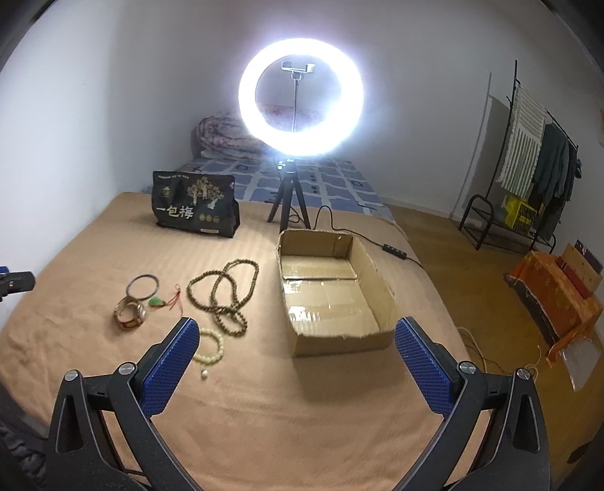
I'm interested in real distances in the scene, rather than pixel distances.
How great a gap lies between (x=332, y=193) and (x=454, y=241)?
47.22 inches

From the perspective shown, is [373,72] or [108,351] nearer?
[108,351]

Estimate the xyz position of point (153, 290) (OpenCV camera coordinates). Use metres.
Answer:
(-0.266, 0.072, 0.367)

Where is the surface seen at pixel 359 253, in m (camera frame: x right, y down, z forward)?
(0.129, 0.006, 0.472)

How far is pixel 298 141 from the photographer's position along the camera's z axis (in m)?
0.452

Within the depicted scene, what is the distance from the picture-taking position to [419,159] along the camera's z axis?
1605 millimetres

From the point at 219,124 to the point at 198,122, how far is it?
0.658 ft

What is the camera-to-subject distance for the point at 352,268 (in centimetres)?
49.2

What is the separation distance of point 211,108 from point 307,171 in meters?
0.817

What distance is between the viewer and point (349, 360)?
1.036ft

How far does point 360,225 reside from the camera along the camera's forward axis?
2.261ft

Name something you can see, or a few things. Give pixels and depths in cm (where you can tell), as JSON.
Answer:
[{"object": "open cardboard box", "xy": [332, 291], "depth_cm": 42.9}, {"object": "brown necklace", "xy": [225, 293]}, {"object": "small tripod", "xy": [287, 196], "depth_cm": 51.8}, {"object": "clothes rack", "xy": [529, 170]}]

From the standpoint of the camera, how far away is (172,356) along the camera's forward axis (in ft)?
0.250

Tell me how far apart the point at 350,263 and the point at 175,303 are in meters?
0.364

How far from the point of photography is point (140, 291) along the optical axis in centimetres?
35.7

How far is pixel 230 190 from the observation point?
496 mm

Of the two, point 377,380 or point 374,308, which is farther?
point 374,308

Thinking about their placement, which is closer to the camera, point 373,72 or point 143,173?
point 143,173
